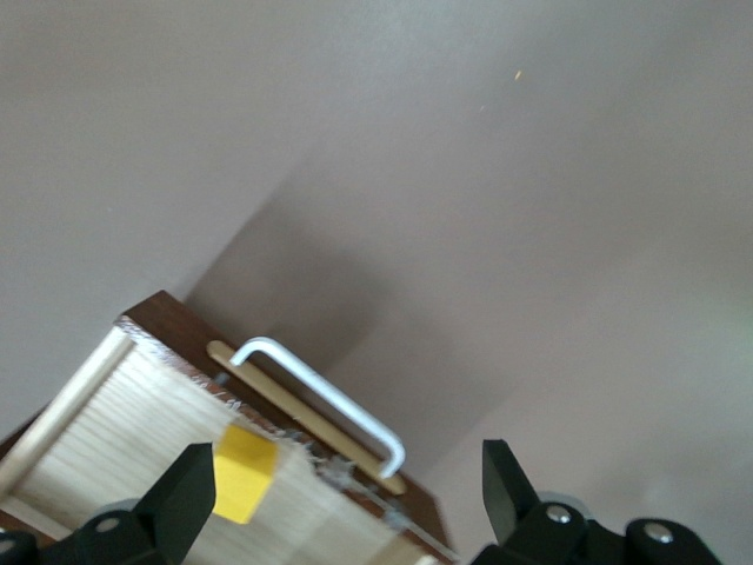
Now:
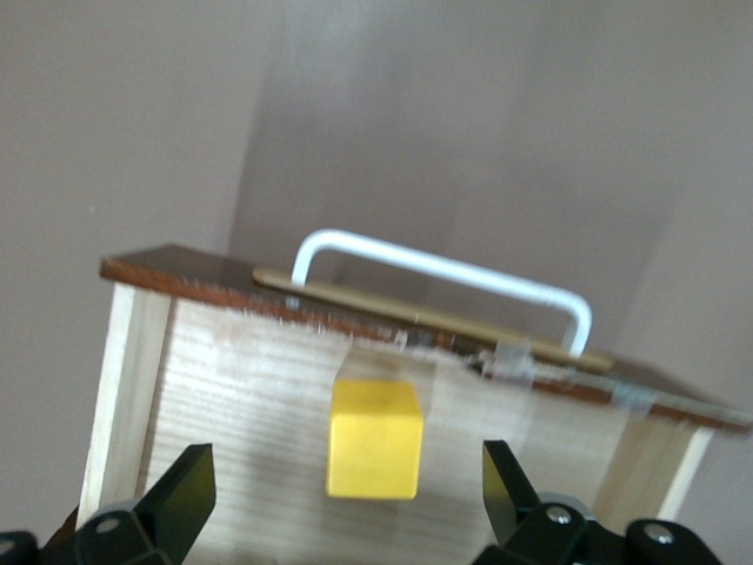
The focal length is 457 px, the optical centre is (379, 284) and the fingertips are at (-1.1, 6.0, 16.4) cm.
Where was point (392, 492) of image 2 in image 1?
[232, 516]
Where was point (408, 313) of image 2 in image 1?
[293, 413]
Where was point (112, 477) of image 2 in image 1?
[47, 431]
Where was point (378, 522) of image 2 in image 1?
[213, 527]
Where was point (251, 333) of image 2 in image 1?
[187, 371]
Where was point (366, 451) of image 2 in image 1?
[227, 485]
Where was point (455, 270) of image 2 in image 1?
[334, 396]
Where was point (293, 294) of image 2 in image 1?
[225, 371]
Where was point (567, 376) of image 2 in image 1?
[365, 492]
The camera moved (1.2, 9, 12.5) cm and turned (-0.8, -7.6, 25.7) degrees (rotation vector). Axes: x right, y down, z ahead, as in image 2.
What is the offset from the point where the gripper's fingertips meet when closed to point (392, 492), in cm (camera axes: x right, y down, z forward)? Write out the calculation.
In image 1: (232, 516)
Lens distortion: small, but the shift is too small to rely on once the turn is undone
Depth ≈ 24.2 cm
Right of the camera = (x - centre x) · depth / focal length = (392 - 379) · 24.2 / 457 = 0.7 cm
Down from the camera = (y - centre y) · depth / focal length = (492 - 284) · 24.2 / 457 = 11.0 cm
Offset = (right, down, depth) - fingertips = (0.7, 11.0, 24.2) - (-1.1, 6.0, 16.4) = (1.8, 5.0, 7.8) cm
If I closed now, would that point be between the fingertips? no
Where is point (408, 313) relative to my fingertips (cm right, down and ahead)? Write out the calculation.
In image 1: (293, 413)
Lens distortion: small
Corrected for the turn = (293, 413) rotated by (0.8, 7.6, -25.7) degrees = (415, 416)
Shift in y = 416 - 313 = 103 px
Pixels from centre = 416 - 284 = 132 px
Depth = (focal length · move down - pixels from centre · move ahead) / shift = (457 · 9 - 132 · 12.5) / 103 = (4113 - 1650) / 103 = 2463 / 103 = 23.9 cm
Right of the camera = (x - centre x) · depth / focal length = (408 - 379) · 23.9 / 457 = 1.5 cm
Down from the camera = (y - centre y) · depth / focal length = (313 - 284) · 23.9 / 457 = 1.5 cm
Offset = (right, down, depth) - fingertips = (1.5, 1.5, 23.9) - (-1.1, 6.0, 16.4) = (2.6, -4.5, 7.5) cm
If I closed now, would that point be between the fingertips? no
